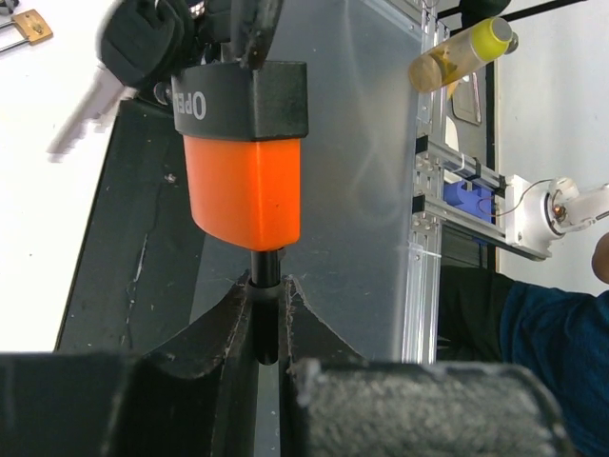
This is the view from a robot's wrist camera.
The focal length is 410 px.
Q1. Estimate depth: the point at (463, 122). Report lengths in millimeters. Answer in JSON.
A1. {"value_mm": 2391}

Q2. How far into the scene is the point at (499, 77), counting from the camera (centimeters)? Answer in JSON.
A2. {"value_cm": 252.7}

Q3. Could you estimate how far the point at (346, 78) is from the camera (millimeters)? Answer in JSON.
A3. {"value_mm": 711}

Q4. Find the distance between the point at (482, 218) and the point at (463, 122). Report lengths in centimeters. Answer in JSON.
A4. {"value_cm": 172.0}

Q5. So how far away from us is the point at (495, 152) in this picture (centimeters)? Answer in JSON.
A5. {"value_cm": 244.9}

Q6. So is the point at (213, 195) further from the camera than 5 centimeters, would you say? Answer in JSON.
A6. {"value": true}

